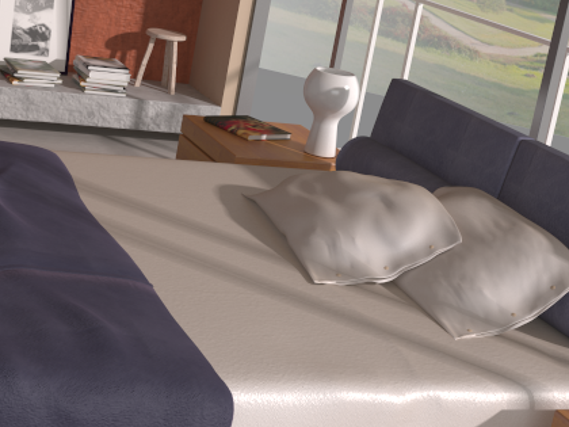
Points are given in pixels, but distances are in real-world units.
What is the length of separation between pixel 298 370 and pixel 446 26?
2110cm

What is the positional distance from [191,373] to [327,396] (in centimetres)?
32

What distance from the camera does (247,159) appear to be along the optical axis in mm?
4595

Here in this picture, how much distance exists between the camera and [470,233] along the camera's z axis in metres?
3.46

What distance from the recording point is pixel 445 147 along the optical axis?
4153 mm

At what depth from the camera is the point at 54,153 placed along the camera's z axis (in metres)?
4.07

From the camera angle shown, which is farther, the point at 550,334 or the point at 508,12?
the point at 508,12

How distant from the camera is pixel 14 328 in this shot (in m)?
2.57

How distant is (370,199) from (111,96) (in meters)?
3.28

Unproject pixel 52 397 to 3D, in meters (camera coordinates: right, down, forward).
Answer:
(-0.46, 0.36, 2.39)

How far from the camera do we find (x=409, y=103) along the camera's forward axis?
4400mm

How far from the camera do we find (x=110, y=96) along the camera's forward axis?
658cm

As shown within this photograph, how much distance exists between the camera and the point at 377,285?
3.41 metres

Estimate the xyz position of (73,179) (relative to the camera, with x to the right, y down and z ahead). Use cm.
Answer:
(-68, -11, 384)

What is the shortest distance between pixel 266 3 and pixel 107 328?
436cm

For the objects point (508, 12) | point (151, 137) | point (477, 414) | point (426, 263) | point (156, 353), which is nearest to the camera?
point (156, 353)

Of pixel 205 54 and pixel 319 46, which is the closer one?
pixel 205 54

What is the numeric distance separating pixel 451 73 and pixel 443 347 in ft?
68.1

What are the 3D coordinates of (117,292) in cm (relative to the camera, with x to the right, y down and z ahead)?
(-41, 19, 292)

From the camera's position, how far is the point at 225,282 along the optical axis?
3.19m

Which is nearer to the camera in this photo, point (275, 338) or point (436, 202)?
point (275, 338)

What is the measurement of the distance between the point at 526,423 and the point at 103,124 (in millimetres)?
4111

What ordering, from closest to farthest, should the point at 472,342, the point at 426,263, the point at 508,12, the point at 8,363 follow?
1. the point at 8,363
2. the point at 472,342
3. the point at 426,263
4. the point at 508,12
